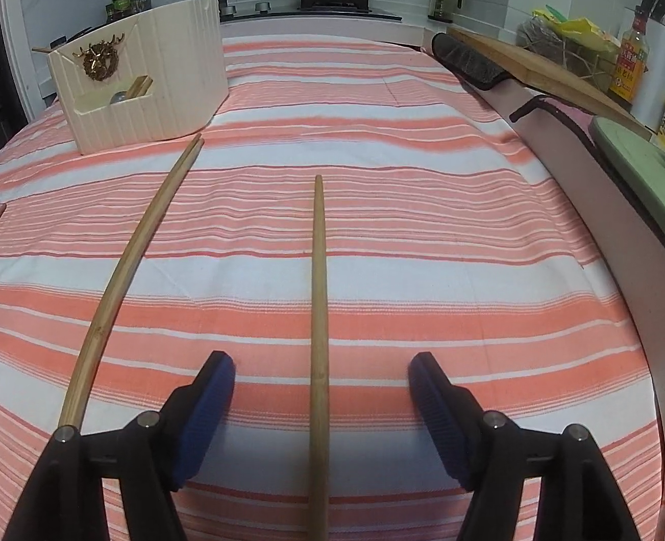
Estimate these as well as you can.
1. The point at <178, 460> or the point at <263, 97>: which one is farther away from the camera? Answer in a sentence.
The point at <263, 97> is the farther one.
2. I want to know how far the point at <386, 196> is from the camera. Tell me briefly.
Roughly 7.2 in from the viewpoint.
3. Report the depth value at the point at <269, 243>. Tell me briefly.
About 6.2 in.
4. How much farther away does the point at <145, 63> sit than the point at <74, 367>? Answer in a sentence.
It's 2.8 in deeper.
